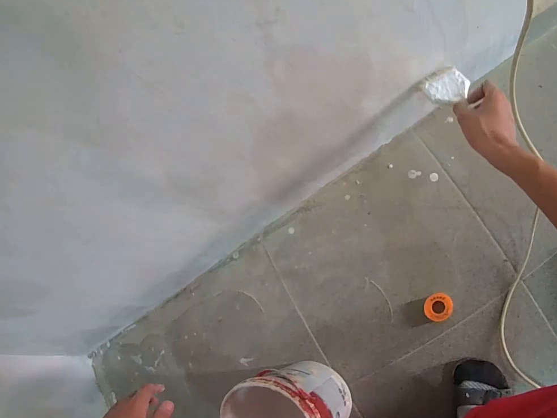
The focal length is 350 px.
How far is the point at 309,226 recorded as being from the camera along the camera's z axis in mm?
725

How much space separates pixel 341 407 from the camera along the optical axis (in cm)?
55.5

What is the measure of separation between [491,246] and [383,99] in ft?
1.080

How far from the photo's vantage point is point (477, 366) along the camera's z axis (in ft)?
1.577

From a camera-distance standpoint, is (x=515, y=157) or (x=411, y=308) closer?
(x=515, y=157)

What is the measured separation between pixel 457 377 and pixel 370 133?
1.562 feet

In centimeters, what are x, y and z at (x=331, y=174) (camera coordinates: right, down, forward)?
(10.6, -6.9, 69.6)

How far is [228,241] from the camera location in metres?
0.742

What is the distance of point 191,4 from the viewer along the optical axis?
271 millimetres

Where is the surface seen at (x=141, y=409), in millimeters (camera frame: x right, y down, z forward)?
(-186, 256, 370)

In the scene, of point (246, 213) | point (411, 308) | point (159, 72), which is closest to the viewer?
point (159, 72)

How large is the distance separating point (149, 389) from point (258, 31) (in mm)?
475

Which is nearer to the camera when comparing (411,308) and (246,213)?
(411,308)

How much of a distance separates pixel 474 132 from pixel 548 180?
12.5cm

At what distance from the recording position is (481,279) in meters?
0.542

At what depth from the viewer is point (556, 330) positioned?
0.450 meters

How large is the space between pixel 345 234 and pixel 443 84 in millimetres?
341

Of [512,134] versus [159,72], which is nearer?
[159,72]

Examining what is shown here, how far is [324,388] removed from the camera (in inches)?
21.91

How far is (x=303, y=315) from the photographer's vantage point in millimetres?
689

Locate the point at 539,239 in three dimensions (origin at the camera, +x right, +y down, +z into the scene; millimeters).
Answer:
(463, 66, 499)

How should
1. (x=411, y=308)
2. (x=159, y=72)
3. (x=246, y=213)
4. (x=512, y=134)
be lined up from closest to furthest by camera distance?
(x=159, y=72)
(x=512, y=134)
(x=411, y=308)
(x=246, y=213)

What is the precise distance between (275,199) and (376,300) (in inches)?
10.84
